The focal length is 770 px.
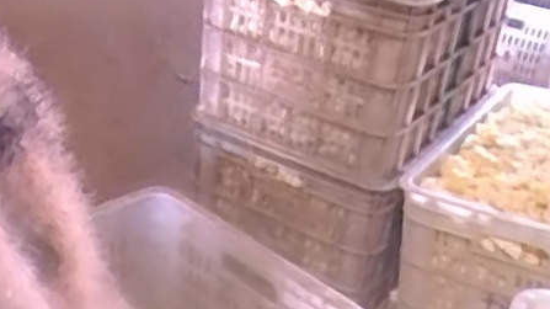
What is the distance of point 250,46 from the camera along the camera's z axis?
117.3 centimetres

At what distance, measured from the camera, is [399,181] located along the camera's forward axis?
1107 mm

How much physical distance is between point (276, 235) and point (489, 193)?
0.359 meters

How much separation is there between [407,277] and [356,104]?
0.949 feet

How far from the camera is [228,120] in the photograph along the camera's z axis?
1253mm

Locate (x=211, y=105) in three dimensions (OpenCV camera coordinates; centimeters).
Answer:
(-10.3, -8.0, 126.3)

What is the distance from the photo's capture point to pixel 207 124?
1281 mm

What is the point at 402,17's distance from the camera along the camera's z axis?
99.3 cm

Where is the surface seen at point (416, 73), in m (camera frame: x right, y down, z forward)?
(0.198, -0.113, 1.069)

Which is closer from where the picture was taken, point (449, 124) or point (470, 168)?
point (470, 168)

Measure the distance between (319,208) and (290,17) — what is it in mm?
300

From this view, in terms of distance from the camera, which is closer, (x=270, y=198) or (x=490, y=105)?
(x=270, y=198)

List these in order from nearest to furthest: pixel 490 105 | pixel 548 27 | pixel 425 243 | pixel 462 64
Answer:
pixel 425 243, pixel 462 64, pixel 490 105, pixel 548 27

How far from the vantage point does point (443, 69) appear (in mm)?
1166

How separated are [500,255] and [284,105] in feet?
1.254

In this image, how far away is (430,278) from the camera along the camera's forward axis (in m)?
1.151

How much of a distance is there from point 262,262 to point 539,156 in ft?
1.764

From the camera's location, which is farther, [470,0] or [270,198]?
[270,198]

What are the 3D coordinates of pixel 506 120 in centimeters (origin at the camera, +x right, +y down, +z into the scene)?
(41.2, -6.1, 135.8)

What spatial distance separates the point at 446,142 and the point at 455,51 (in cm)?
15.3

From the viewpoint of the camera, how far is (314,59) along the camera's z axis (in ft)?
3.648

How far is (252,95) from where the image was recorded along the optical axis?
3.936ft

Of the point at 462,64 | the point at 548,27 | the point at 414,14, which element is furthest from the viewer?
the point at 548,27
